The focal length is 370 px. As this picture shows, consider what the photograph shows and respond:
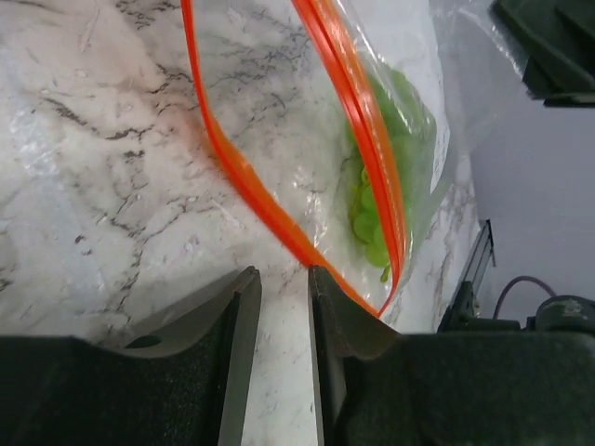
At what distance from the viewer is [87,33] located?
104 millimetres

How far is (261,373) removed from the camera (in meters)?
0.15

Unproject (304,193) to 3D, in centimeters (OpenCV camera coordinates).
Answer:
(0.2, -1.8, 19.0)

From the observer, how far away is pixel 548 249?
606mm

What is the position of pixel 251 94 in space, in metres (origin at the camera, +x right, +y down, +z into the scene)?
(-0.022, -0.059, 0.161)

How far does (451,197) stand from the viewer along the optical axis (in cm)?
45.6

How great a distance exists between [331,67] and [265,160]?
2.30 inches

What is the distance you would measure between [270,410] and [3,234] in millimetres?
120

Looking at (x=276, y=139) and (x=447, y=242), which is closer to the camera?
(x=276, y=139)

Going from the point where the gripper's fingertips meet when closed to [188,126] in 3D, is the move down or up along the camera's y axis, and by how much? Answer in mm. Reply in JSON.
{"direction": "up", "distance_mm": 55}

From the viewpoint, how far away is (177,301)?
4.82 inches

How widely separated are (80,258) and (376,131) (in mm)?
103

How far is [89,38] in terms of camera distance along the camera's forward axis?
0.10 m

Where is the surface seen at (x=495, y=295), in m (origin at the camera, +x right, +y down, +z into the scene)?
(0.362, 0.125, 0.672)

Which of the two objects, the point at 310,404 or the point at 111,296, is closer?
the point at 111,296

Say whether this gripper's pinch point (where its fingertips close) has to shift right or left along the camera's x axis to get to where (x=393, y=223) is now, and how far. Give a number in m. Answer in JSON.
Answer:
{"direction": "right", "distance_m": 0.047}

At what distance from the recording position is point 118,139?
10.9cm

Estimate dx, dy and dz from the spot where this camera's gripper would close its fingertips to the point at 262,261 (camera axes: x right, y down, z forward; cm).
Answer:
(-0.9, -0.4, 1.0)

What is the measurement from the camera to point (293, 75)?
0.19 meters

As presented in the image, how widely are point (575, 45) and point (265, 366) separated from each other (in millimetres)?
265

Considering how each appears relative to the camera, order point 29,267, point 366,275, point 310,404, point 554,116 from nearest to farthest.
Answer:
point 29,267 → point 310,404 → point 366,275 → point 554,116

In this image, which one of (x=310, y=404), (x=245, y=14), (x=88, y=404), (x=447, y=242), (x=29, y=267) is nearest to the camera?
(x=88, y=404)

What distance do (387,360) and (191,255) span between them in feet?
0.34

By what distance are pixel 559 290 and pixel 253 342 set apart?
0.68 metres

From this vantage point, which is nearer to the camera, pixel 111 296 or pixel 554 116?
pixel 111 296

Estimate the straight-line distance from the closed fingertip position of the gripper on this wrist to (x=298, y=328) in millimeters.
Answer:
42

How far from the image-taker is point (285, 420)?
0.541 ft
